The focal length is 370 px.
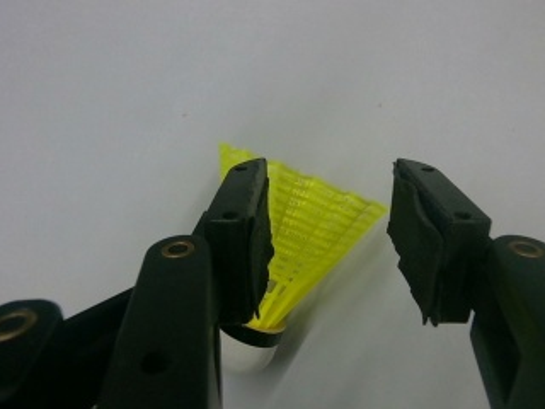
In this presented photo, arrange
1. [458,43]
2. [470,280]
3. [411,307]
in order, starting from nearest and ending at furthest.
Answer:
[470,280], [411,307], [458,43]

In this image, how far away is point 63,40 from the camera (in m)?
0.222

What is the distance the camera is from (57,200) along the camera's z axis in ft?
0.634

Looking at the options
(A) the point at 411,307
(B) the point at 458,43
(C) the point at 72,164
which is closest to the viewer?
(A) the point at 411,307

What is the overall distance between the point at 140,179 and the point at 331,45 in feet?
0.388

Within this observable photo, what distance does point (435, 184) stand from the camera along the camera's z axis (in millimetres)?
90

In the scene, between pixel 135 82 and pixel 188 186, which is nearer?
pixel 188 186

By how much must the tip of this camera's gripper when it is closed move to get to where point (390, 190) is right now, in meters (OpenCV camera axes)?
(0.039, -0.002, 0.057)

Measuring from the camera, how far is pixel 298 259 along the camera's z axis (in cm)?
14.3

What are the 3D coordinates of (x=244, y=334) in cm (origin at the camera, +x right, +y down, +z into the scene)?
(-1.0, 4.6, 13.1)

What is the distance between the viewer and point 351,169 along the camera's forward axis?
169 millimetres

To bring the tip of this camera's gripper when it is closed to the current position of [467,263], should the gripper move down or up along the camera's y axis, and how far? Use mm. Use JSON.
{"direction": "down", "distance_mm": 17}

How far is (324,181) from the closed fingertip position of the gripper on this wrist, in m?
0.061

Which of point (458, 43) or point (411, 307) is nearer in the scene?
point (411, 307)

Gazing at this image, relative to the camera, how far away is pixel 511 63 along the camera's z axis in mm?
169

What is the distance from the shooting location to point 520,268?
6.5 centimetres

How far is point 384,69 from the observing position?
0.180m

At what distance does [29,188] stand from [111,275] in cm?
6.7

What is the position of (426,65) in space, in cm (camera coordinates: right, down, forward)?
(7.7, -6.9, 17.7)

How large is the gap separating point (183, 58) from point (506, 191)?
17.5 cm

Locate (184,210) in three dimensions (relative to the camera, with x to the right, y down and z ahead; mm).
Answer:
(-41, 3, 179)

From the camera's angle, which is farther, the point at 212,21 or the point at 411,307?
the point at 212,21

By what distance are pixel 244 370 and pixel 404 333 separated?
66 millimetres

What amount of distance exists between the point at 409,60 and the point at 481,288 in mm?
141

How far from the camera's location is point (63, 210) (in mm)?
191

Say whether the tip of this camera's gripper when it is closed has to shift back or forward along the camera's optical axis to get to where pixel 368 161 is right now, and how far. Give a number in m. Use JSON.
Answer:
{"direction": "forward", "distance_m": 0.062}

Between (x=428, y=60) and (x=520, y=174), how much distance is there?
71 mm
